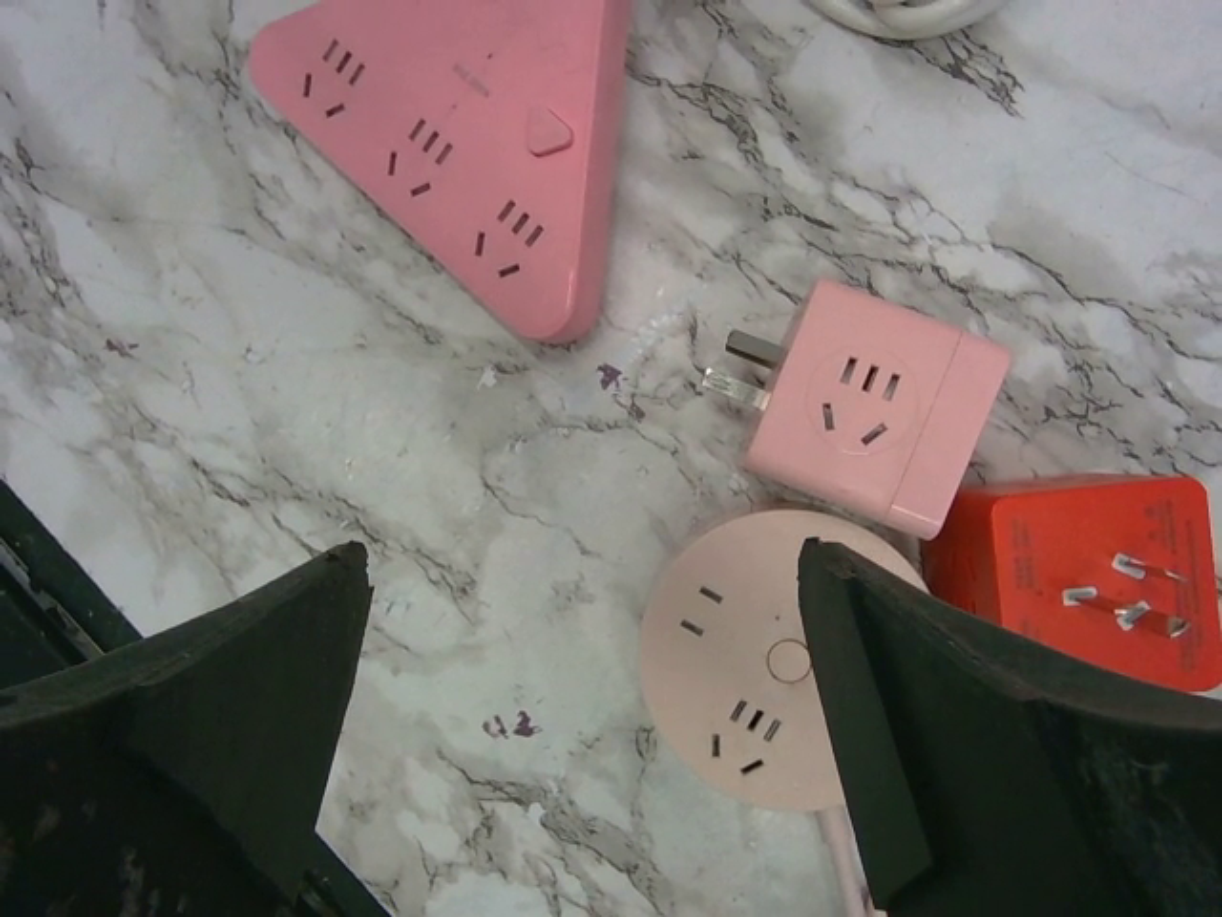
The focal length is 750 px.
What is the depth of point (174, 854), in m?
0.085
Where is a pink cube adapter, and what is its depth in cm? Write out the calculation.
Position in the image: (881, 392)
Endpoints: (729, 350), (972, 446)
Apparent span = √((972 - 729)² + (446 - 350)²) = 261 px
True span ≈ 8.0 cm
Depth = focal length × true span / apparent span = 750 × 8.0 / 261 = 23.0 cm
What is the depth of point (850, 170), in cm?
26.8
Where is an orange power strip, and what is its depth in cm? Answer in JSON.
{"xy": [1093, 564], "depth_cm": 21.2}
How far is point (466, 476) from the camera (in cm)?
28.5
